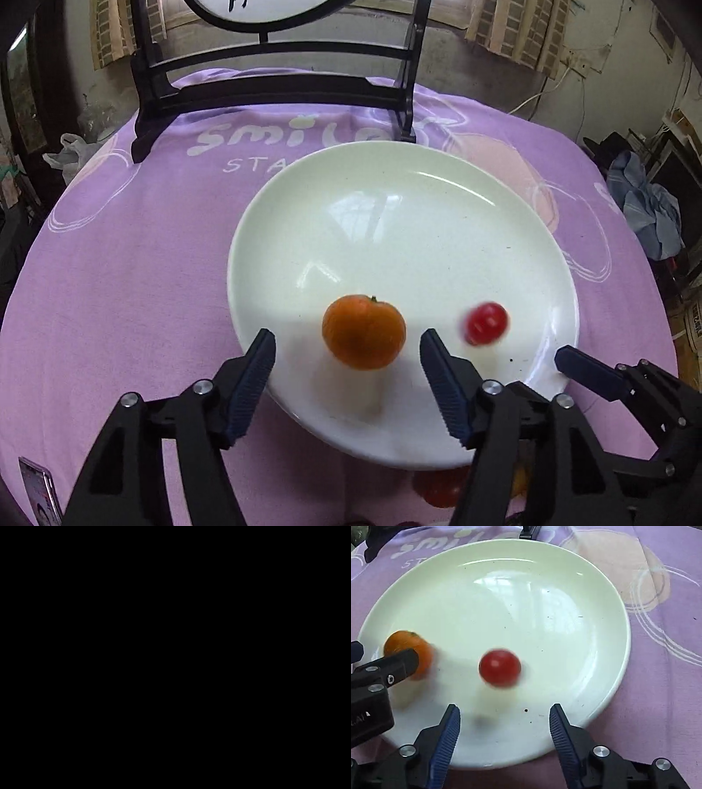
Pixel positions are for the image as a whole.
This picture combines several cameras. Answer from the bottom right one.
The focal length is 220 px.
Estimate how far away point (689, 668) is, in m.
0.151
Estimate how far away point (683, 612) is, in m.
0.181
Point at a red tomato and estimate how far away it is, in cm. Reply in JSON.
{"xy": [500, 668], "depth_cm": 15.8}
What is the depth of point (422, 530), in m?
0.378
